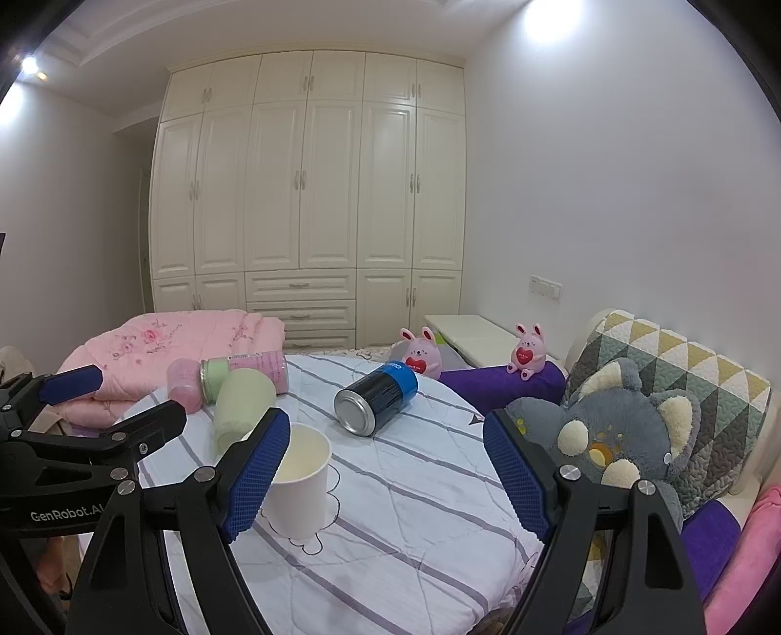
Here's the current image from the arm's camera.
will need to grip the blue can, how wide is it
0.061 m
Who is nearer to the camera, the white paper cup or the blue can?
the white paper cup
